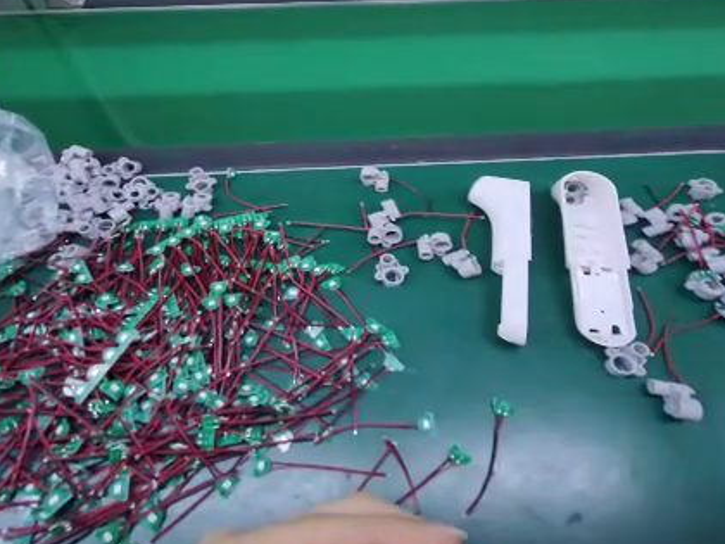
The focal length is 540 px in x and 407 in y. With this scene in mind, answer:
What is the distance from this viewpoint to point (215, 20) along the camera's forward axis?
1.829ft

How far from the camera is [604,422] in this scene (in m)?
0.330

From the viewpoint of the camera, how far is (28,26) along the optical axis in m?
0.575

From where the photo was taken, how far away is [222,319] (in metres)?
0.339

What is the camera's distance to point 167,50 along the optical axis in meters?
0.605

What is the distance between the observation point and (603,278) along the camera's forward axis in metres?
0.348

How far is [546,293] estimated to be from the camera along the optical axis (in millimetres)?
361

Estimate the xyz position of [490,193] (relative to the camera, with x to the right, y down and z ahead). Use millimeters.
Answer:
(87, -70, 372)

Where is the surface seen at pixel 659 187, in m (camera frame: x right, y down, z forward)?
(0.221, -0.083, 0.410)

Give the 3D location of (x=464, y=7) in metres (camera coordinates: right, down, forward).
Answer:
(0.125, -0.403, 0.558)

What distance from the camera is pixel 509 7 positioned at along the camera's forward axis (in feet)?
1.871

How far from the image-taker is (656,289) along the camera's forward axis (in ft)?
1.186
